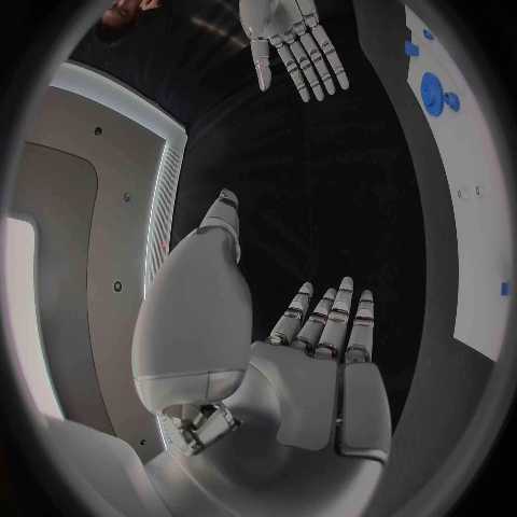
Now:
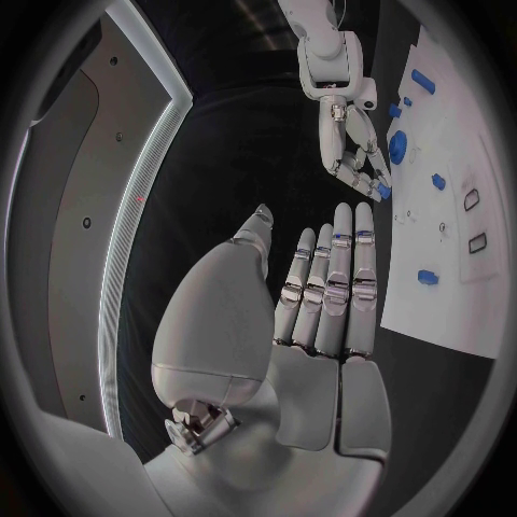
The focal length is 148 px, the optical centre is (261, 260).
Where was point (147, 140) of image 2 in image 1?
[154, 188]
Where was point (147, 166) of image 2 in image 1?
[161, 212]
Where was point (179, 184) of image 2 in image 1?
[195, 219]
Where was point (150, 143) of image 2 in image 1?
[158, 190]
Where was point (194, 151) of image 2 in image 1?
[201, 181]
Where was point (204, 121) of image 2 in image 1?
[202, 147]
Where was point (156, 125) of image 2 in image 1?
[160, 171]
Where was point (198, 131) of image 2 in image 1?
[200, 160]
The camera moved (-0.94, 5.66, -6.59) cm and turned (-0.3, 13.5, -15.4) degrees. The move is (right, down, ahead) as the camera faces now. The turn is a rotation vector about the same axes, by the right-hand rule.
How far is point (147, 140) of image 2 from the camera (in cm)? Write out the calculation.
In image 1: (154, 188)
Lens distortion: too large to triangulate
Depth by eye ≈ 101.1 cm
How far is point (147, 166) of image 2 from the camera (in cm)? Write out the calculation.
In image 1: (161, 212)
Lens distortion: too large to triangulate
Depth by eye ≈ 107.4 cm
